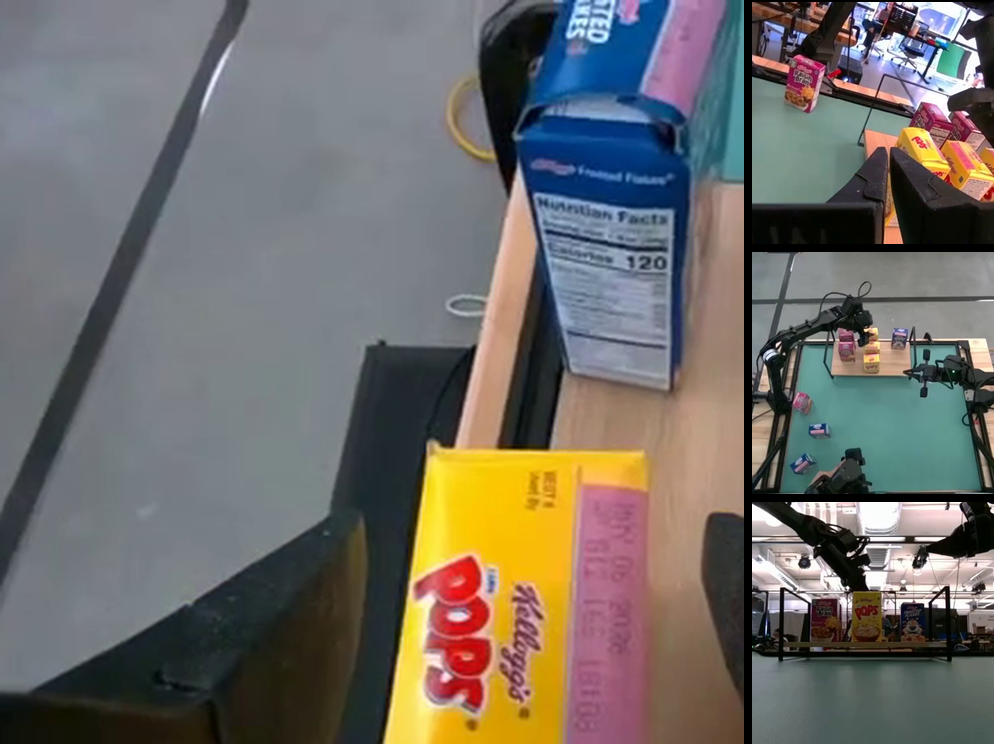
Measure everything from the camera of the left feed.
In the left-right direction, how far is the yellow box at x=517, y=624 from the fingers?
2 mm to the left.
Camera distance of the yellow box at x=517, y=624?
119 mm.
